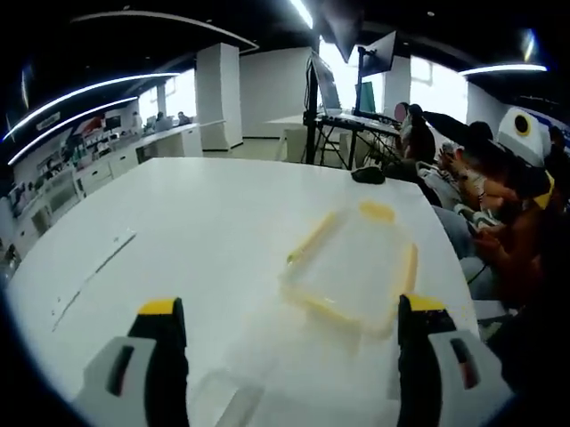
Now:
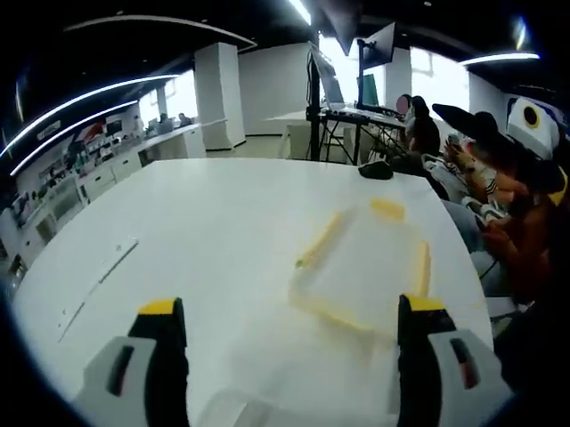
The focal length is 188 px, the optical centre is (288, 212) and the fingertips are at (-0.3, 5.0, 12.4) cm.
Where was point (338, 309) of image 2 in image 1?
[329, 303]
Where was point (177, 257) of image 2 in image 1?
[174, 252]
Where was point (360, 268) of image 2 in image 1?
[349, 266]
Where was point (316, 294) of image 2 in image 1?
[307, 288]
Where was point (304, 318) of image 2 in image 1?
[295, 311]
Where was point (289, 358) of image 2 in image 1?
[281, 348]
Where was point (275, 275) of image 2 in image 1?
[268, 270]
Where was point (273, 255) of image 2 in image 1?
[267, 252]
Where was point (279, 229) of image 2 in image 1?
[273, 228]
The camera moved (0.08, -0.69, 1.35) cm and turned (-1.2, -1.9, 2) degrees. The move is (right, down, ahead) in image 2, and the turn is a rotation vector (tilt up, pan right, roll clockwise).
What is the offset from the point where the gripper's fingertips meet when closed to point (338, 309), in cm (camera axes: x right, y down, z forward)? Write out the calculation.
Same point in image 1: (329, 303)
Lens distortion: too large to triangulate
Depth by eye ≈ 17.1 cm
Right of the camera ≈ 5.1 cm
Down from the camera ≈ 10.0 cm
From the fingertips = (right, down, depth) − fingertips = (5.1, 10.0, 17.1) − (-0.3, 5.0, 12.4) = (5.4, 5.0, 4.7) cm
Between the fingers? no
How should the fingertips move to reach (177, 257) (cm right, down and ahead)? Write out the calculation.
Same point in image 1: (174, 252)
Lens distortion: too large to triangulate
Depth by eye ≈ 24.1 cm
Right of the camera ≈ -16.7 cm
Down from the camera ≈ 6.7 cm
From the fingertips = (right, down, depth) − fingertips = (-16.7, 6.7, 24.1) − (-0.3, 5.0, 12.4) = (-16.4, 1.7, 11.7) cm
Between the fingers? no
